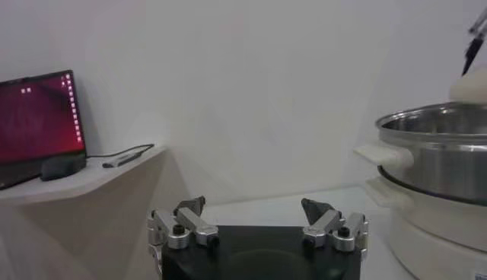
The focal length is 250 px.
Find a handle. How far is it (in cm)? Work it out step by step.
Pixel: (393, 157)
Opposite edges: (355, 149), (413, 160)
Size in pixels = √((413 − 355)² + (160 − 149)²) = 59 px
Physical size ≈ 7.9 cm
Depth = focal length × physical size / size in pixels = 250 × 7.9 / 59 = 33.5 cm
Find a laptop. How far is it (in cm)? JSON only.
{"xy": [41, 128], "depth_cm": 73.9}
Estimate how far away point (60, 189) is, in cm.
42.3
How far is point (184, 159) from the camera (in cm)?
74.5
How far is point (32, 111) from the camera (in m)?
0.736
